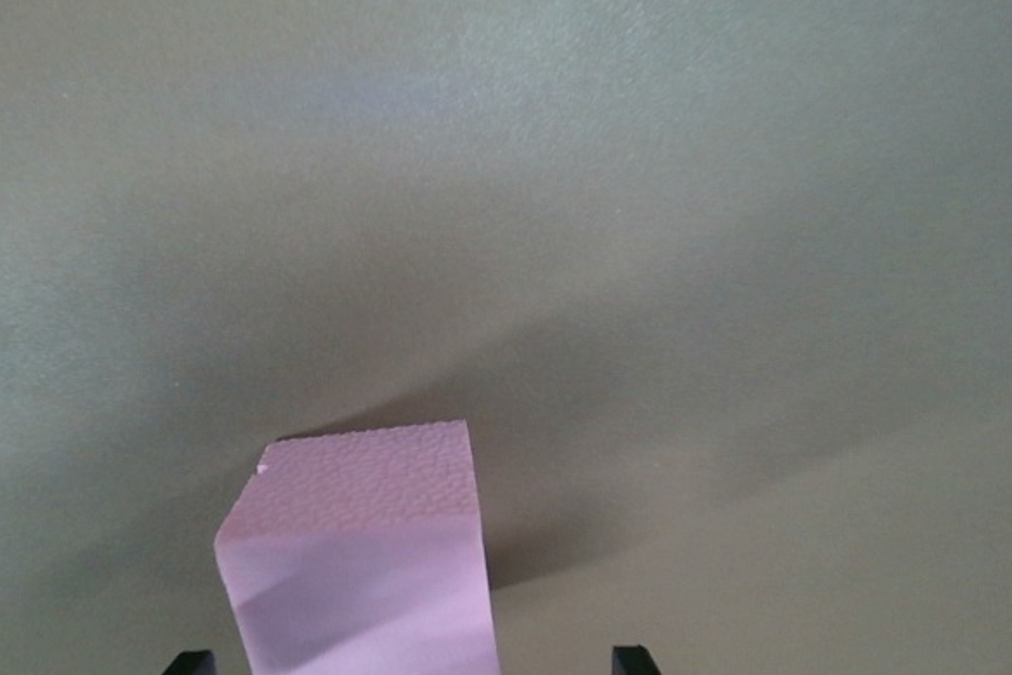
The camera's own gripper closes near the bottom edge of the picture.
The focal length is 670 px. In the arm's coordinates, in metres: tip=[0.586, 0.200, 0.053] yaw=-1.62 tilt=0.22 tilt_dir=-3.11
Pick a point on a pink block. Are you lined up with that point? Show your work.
Pink block: at (349, 543)
Where the gripper would land: (416, 656)
Gap right in the image ≈ -0.014 m
Gap up in the image ≈ 0.035 m
Image right, in the arm's axes = (cos(yaw), sin(yaw)) = (cos(-1.62), sin(-1.62)) = (-0.049, -0.999)
Image up, in the arm's axes = (-sin(yaw), cos(yaw)) = (0.999, -0.049)
Move = gap right × image right + gap up × image up = -0.014 × (-0.049, -0.999) + 0.035 × (0.999, -0.049) = (0.036, 0.012) m
Target = tip + move = (0.586, 0.200) + (0.036, 0.012) = (0.622, 0.212) m
Distance to move = √(0.036² + 0.012²) = 0.038 m
Lined up (within 0.02 m)? 0.038 ≥ 0.02, so no
